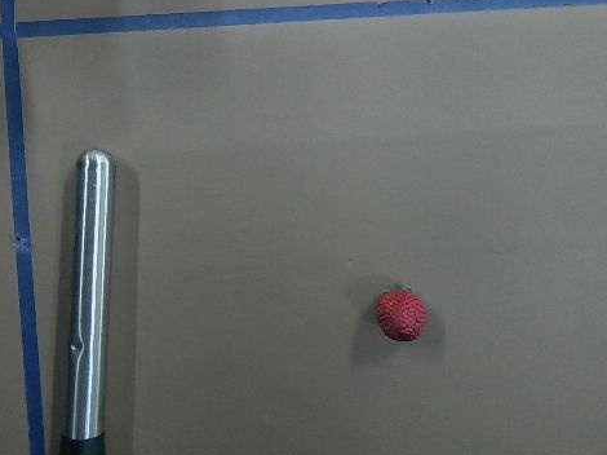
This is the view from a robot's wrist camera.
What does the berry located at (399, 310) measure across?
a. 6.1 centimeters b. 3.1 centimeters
b. 3.1 centimeters
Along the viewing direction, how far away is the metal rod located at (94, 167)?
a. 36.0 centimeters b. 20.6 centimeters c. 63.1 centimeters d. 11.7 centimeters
a. 36.0 centimeters
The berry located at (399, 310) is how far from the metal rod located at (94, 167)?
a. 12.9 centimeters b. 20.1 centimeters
b. 20.1 centimeters
